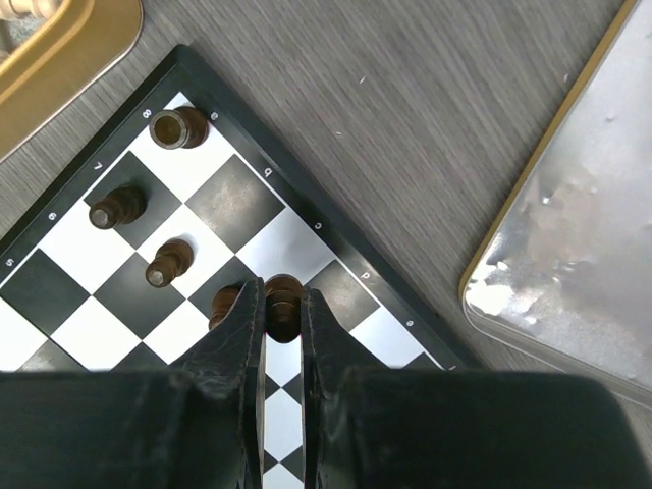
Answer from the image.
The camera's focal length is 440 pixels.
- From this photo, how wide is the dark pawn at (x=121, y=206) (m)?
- Probably around 0.014m.
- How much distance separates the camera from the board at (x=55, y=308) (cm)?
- Somewhere near 20.7cm.
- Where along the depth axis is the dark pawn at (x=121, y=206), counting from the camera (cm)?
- I'd say 17.6cm.
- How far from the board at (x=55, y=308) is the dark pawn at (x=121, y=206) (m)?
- Best guess: 0.070m.
